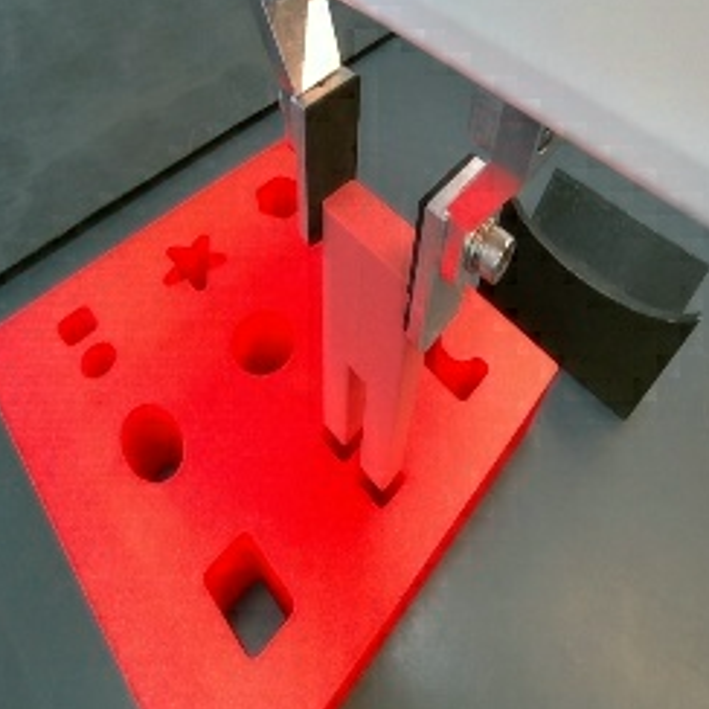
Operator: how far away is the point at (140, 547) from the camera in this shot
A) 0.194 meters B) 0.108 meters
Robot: A) 0.194 meters
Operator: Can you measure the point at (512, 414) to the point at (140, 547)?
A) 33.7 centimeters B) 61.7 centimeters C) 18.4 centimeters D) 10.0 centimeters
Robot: C) 18.4 centimeters
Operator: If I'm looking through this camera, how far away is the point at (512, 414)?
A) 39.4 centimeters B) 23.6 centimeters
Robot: B) 23.6 centimeters
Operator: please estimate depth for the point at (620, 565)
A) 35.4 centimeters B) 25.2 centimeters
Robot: B) 25.2 centimeters
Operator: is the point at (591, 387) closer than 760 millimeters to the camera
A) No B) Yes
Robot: B) Yes
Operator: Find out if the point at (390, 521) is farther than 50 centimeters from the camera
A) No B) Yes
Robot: A) No
